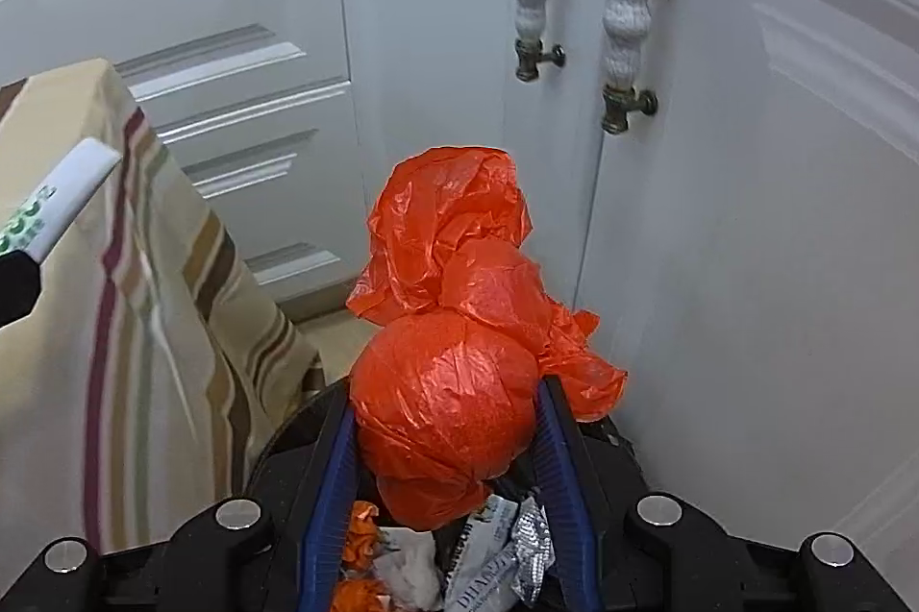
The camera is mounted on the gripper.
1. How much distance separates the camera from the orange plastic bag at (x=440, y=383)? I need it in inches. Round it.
4
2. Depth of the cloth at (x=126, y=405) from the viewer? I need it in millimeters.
237
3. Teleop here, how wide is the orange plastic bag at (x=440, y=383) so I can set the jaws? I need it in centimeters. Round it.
4
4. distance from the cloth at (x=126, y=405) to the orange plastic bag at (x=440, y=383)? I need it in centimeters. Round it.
20
